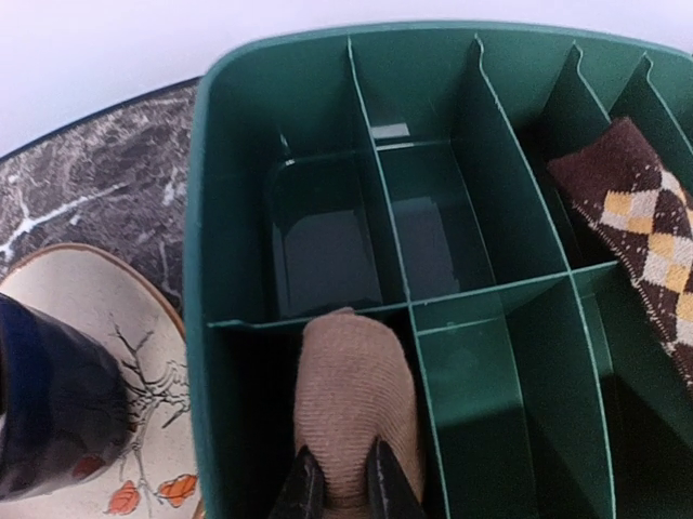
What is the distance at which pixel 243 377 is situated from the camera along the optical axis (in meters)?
0.120

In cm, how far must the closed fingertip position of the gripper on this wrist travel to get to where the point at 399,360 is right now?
3.1

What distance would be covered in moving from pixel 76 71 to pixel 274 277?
246 mm

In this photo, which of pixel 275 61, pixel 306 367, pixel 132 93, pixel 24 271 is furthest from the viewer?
pixel 132 93

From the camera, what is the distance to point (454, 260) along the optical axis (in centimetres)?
18.5

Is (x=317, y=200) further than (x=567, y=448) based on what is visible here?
Yes

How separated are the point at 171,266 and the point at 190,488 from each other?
118 mm

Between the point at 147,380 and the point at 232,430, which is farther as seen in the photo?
the point at 147,380

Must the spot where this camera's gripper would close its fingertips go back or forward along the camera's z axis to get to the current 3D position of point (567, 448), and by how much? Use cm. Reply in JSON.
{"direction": "forward", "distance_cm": 2.3}

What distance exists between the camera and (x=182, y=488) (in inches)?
5.47

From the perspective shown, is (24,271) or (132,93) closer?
(24,271)

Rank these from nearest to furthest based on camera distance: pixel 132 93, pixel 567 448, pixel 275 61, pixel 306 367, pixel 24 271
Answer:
pixel 306 367 → pixel 567 448 → pixel 275 61 → pixel 24 271 → pixel 132 93

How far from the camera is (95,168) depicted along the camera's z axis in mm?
227

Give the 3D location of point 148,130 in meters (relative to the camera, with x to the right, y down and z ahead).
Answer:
(-0.137, -0.095, 0.235)

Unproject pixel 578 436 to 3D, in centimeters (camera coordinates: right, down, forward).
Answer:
(9.0, 6.6, 10.8)

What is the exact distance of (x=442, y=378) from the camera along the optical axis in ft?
0.540

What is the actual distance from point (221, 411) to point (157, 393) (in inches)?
3.35

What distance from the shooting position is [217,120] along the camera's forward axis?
13.7 centimetres

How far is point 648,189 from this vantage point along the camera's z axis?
0.119 metres

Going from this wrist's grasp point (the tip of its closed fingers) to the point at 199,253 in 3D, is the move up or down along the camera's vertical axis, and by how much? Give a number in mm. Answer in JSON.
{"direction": "up", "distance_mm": 56}

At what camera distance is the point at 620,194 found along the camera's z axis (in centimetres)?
12.6

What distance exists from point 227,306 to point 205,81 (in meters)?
0.090

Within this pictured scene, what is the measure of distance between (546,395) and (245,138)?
18.3cm

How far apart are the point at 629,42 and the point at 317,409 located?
240 millimetres

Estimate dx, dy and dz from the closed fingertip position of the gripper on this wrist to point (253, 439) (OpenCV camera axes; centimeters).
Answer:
(-3.2, 0.8, 2.5)

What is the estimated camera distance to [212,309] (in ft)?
0.355

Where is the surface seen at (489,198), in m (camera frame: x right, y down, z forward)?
(0.075, -0.031, 0.171)
